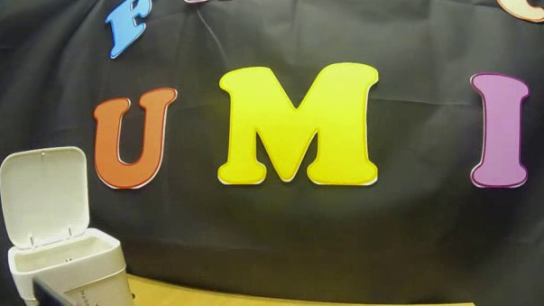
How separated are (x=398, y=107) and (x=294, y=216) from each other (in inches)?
14.10

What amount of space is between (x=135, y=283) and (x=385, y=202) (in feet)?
2.565

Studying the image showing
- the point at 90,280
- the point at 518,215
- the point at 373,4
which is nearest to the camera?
the point at 90,280

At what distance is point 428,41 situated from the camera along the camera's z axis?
589mm

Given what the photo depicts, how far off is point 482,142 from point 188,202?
2.360 ft

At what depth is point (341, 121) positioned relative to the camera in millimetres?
615

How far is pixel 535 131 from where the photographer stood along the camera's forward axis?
0.480 metres

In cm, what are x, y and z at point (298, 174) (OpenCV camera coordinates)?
(5.7, 5.4, 63.2)

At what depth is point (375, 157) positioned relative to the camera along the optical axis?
1.922ft

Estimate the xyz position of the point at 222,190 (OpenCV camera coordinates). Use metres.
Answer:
(-0.120, 0.096, 0.684)

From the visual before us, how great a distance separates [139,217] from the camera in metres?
0.749

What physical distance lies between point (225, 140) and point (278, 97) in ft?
0.546

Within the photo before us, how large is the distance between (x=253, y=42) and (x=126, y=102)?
41.5cm

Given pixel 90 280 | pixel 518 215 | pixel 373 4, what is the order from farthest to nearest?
1. pixel 373 4
2. pixel 518 215
3. pixel 90 280

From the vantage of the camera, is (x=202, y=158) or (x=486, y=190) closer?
(x=486, y=190)

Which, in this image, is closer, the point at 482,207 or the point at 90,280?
the point at 90,280

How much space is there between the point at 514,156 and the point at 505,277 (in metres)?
0.351

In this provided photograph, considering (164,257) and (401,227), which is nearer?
(401,227)

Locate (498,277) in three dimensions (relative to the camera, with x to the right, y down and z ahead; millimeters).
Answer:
(552, 319, 482)

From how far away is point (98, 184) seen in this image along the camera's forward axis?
0.809m

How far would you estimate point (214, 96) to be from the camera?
716 millimetres

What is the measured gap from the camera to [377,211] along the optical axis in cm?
57.2

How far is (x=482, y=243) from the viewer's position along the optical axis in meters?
0.504
